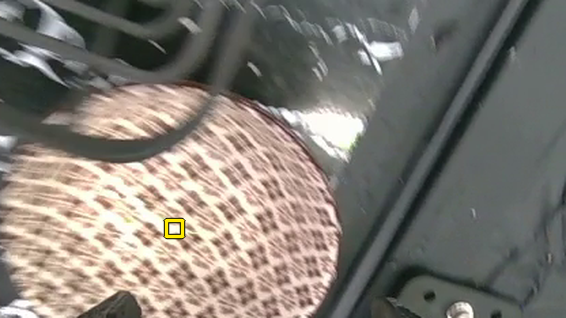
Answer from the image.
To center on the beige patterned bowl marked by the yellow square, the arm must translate left.
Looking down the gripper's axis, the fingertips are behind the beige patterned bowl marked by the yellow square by 7 centimetres.
